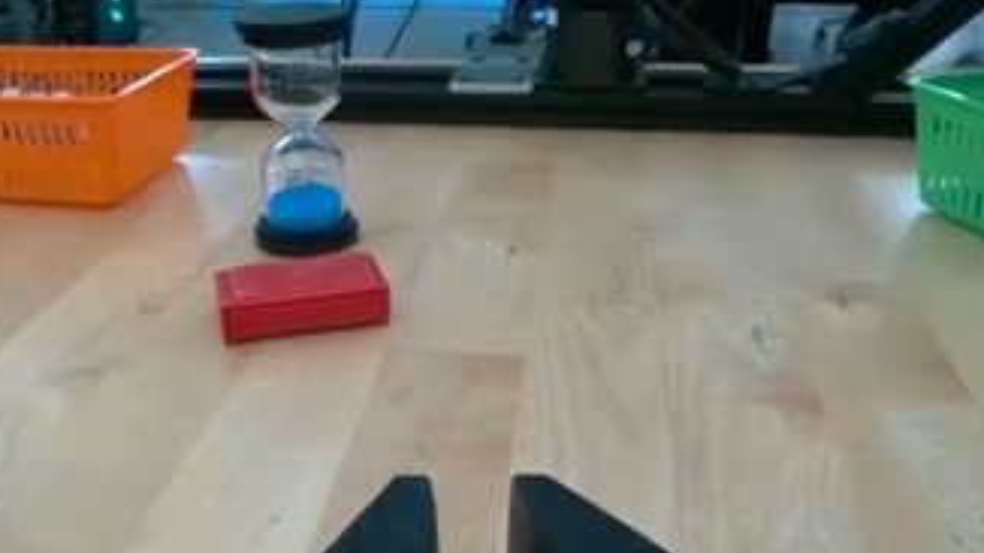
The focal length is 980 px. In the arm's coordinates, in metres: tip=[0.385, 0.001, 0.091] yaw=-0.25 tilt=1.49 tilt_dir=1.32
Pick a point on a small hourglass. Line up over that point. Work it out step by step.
Small hourglass: pixel (294, 34)
Spot straight below the gripper: below the image
Offset right in the image ≈ -0.041 m
Offset up in the image ≈ 0.301 m
Image right, in the arm's axes = (cos(yaw), sin(yaw)) = (cos(-0.25), sin(-0.25)) = (0.969, -0.247)
Image up, in the arm's axes = (-sin(yaw), cos(yaw)) = (0.247, 0.969)
Move = offset right × image right + offset up × image up = -0.041 × (0.969, -0.247) + 0.301 × (0.247, 0.969) = (0.035, 0.302) m
New position = tip + move = (0.385, 0.001) + (0.035, 0.302) = (0.420, 0.303) m
Distance to move = √(0.035² + 0.302²) = 0.304 m
Already lined up (within 0.02 m)? 0.304 ≥ 0.02, so no
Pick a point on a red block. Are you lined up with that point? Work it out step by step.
Red block: pixel (300, 294)
Spot straight below the gripper: below the image
Offset right in the image ≈ -0.038 m
Offset up in the image ≈ 0.233 m
Image right, in the arm's axes = (cos(yaw), sin(yaw)) = (cos(-0.25), sin(-0.25)) = (0.969, -0.247)
Image up, in the arm's axes = (-sin(yaw), cos(yaw)) = (0.247, 0.969)
Move = offset right × image right + offset up × image up = -0.038 × (0.969, -0.247) + 0.233 × (0.247, 0.969) = (0.021, 0.235) m
New position = tip + move = (0.385, 0.001) + (0.021, 0.235) = (0.406, 0.236) m
Distance to move = √(0.021² + 0.235²) = 0.236 m
Lined up (within 0.02 m)? 0.236 ≥ 0.02, so no
